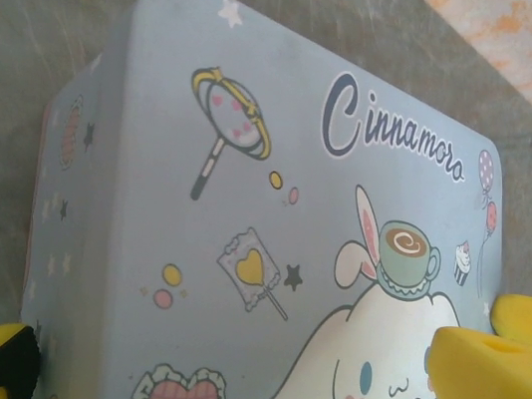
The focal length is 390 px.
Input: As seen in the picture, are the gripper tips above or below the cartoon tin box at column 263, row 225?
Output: Below.
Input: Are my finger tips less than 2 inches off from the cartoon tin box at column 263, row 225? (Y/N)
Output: Y.
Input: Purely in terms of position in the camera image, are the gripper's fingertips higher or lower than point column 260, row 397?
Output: Higher.
